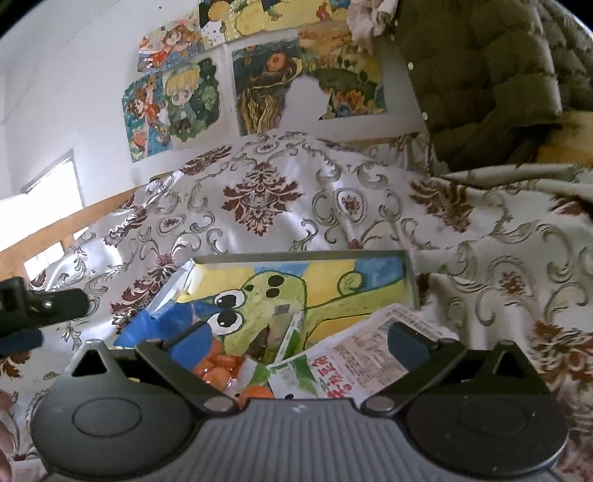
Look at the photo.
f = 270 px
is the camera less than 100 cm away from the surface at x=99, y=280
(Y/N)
Y
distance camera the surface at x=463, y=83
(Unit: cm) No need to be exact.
around 42 cm
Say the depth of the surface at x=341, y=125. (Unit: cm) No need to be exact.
around 88 cm
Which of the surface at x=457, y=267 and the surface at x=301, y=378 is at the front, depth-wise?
the surface at x=301, y=378
